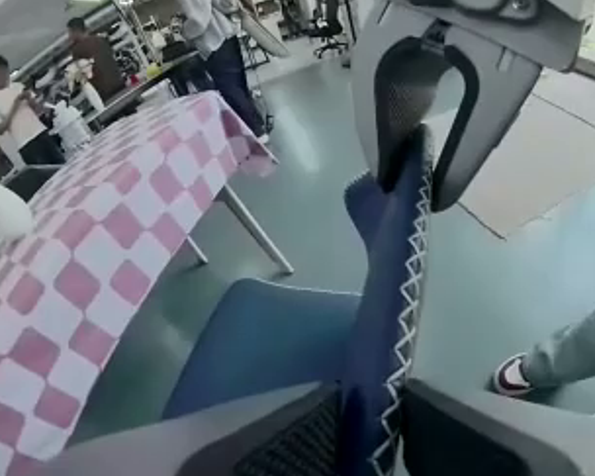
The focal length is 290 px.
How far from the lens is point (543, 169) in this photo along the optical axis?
1.109 m

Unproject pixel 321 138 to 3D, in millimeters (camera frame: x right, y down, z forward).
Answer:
(158, -717, 2065)

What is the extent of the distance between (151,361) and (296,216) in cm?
94.8

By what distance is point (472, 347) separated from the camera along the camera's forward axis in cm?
75.9

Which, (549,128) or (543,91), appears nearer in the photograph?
(549,128)

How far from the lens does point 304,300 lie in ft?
1.976

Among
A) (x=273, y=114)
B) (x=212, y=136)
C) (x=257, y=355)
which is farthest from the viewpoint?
(x=273, y=114)

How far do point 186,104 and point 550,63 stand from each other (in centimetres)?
83.6

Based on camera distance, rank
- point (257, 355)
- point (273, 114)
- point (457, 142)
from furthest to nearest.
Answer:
point (273, 114) > point (257, 355) > point (457, 142)

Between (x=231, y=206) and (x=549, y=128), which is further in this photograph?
(x=549, y=128)

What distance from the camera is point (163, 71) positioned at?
2101 mm

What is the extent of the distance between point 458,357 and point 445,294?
0.754 ft

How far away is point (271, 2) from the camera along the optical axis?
533.9cm

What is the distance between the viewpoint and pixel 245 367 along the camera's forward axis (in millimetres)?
553

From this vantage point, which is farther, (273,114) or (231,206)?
(273,114)

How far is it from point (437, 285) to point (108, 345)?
96.1 cm

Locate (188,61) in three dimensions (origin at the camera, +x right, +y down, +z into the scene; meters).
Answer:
(-0.952, -1.434, 2.276)

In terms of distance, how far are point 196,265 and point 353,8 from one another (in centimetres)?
346.9

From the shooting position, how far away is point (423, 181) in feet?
0.479

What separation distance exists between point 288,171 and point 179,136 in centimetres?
122.3

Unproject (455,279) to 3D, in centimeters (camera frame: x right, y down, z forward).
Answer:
(55.2, 14.9, 93.5)

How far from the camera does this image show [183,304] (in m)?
1.384

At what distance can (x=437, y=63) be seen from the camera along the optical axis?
0.152 metres
